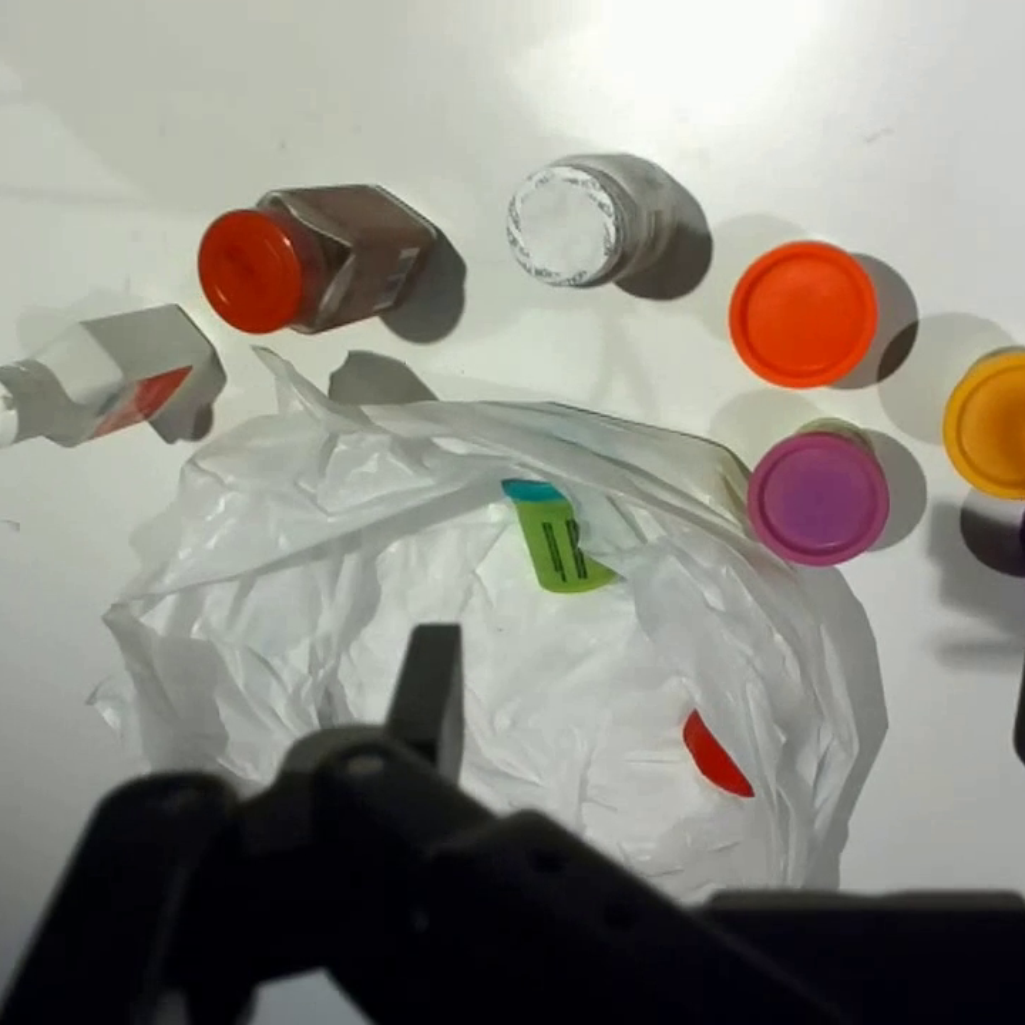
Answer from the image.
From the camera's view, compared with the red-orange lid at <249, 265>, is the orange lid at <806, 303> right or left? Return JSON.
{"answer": "right"}
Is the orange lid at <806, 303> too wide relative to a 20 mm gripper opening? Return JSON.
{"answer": true}
